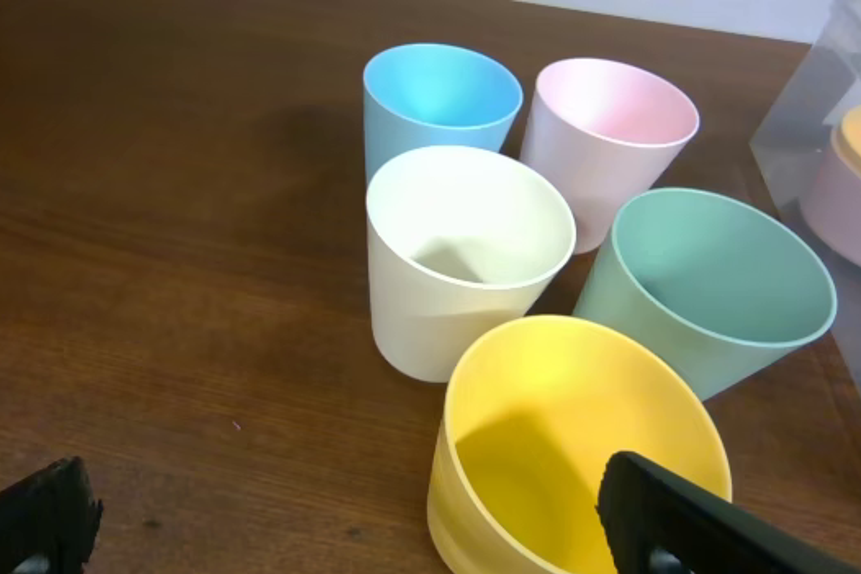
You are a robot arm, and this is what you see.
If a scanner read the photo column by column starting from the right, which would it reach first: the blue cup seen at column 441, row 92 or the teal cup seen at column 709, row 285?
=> The teal cup
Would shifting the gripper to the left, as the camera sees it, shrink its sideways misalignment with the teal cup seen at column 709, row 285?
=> No
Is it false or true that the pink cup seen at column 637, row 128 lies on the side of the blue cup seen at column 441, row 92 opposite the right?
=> False
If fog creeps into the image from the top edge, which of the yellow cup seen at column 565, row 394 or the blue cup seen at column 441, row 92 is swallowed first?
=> The blue cup
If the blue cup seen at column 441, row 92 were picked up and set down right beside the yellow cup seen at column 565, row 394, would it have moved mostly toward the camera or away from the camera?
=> Toward the camera
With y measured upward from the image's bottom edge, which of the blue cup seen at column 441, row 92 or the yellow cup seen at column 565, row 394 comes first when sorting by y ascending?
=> The yellow cup
